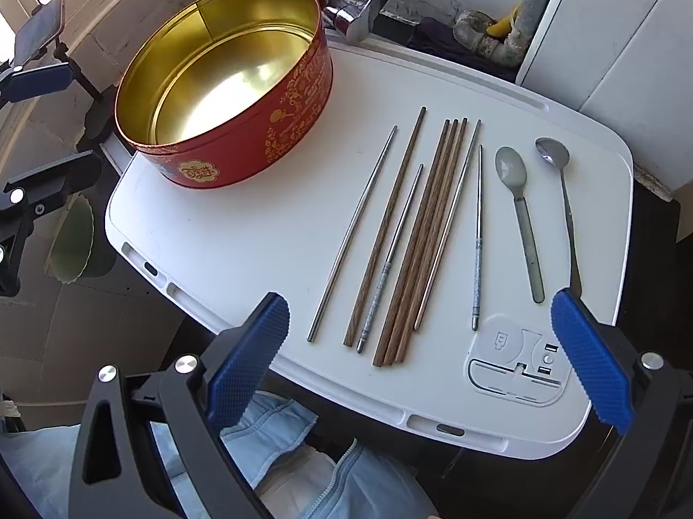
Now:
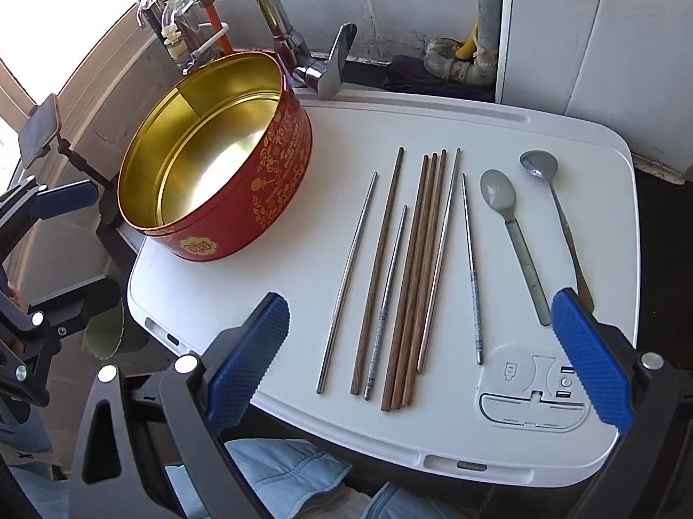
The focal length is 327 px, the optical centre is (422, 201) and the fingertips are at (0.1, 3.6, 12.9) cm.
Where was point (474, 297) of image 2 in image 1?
[477, 265]
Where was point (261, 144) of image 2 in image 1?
[290, 75]
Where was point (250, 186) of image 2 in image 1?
[269, 116]
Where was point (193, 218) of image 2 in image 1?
[201, 140]
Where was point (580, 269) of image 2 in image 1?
[576, 259]
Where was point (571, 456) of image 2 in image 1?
[544, 431]
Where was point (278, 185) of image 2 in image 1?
[295, 121]
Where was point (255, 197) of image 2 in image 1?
[271, 129]
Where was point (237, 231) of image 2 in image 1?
[242, 161]
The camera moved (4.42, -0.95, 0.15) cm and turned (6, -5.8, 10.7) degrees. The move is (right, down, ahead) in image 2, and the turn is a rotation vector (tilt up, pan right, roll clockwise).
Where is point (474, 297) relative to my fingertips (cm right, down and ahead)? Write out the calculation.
Same point in image 1: (477, 265)
Lens distortion: small
Corrected for the turn = (477, 265) rotated by (-6, 5.8, -10.7) degrees = (528, 288)
Parallax in x = 528 - 474 = 54 px
Pixels from centre = 528 - 422 = 106 px
Depth = (focal length * move right - pixels from centre * move ahead) / parallax = (327 * 4.42 - 106 * 0.15) / 54 = (1445.34 - 15.9) / 54 = 1429.44 / 54 = 26.5 cm
Right of the camera ~ 4.3 cm
Down from the camera ~ 8.1 cm
Offset = (right, down, depth) - fingertips = (4.3, 8.1, 26.5) - (0.1, 3.6, 12.9) = (4.2, 4.5, 13.6) cm
Between the fingers? no
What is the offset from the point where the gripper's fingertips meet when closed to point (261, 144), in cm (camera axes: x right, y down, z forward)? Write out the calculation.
Same point in image 1: (290, 75)
Lens distortion: large, but it has little effect on this depth
Corrected for the turn = (290, 75) rotated by (-6, 5.8, -10.7) degrees = (314, 138)
Parallax in x = 314 - 261 = 53 px
Pixels from centre = 314 - 422 = -108 px
Depth = (focal length * move right - pixels from centre * move ahead) / parallax = (327 * 4.42 - (-108) * 0.15) / 53 = (1445.34 - (-16.2)) / 53 = 1461.54 / 53 = 27.6 cm
Right of the camera ~ -15.0 cm
Down from the camera ~ -5.3 cm
Offset = (right, down, depth) - fingertips = (-15.0, -5.3, 27.6) - (0.1, 3.6, 12.9) = (-15.1, -8.9, 14.7) cm
Between the fingers? no
